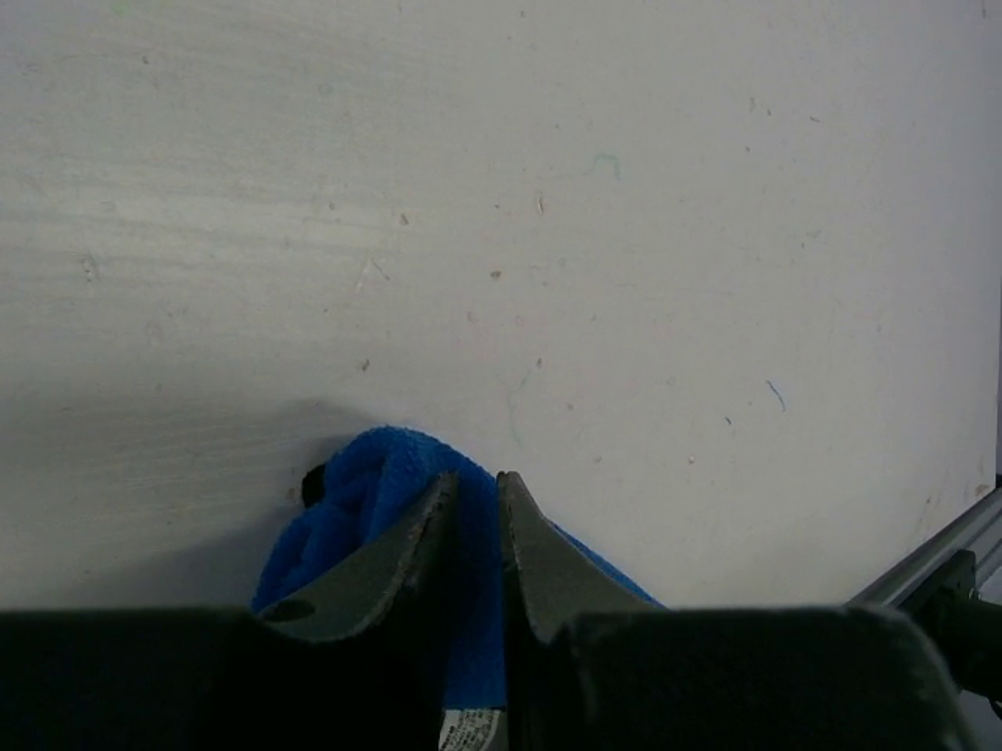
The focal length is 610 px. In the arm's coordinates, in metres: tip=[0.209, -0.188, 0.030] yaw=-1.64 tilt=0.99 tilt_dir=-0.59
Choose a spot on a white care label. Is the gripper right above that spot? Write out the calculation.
White care label: pixel (467, 728)
Where the gripper would land: (477, 481)
Error right in the picture ≈ 0.016 m
Error up in the picture ≈ -0.080 m
Picture right, in the arm's axes = (cos(yaw), sin(yaw)) = (cos(-1.64), sin(-1.64)) = (-0.069, -0.998)
Picture up, in the arm's axes = (-sin(yaw), cos(yaw)) = (0.998, -0.069)
Move = error right × picture right + error up × picture up = 0.016 × (-0.069, -0.998) + (-0.080) × (0.998, -0.069) = (-0.081, -0.010) m
Goal = tip + move = (0.209, -0.188) + (-0.081, -0.010) = (0.128, -0.198) m
Length of the move = √((-0.081)² + (-0.010)²) = 0.082 m
Lined up (within 0.02 m)? 0.082 ≥ 0.02, so no
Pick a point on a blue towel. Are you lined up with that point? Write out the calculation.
Blue towel: pixel (381, 473)
Where the gripper would land: (477, 481)
Error right in the picture ≈ -0.022 m
Error up in the picture ≈ 0.003 m
Picture right, in the arm's axes = (cos(yaw), sin(yaw)) = (cos(-1.64), sin(-1.64)) = (-0.069, -0.998)
Picture up, in the arm's axes = (-sin(yaw), cos(yaw)) = (0.998, -0.069)
Move = error right × picture right + error up × picture up = -0.022 × (-0.069, -0.998) + 0.003 × (0.998, -0.069) = (0.005, 0.022) m
Goal = tip + move = (0.209, -0.188) + (0.005, 0.022) = (0.214, -0.166) m
Length of the move = √(0.005² + 0.022²) = 0.023 m
Lined up (within 0.02 m)? 0.023 ≥ 0.02, so no
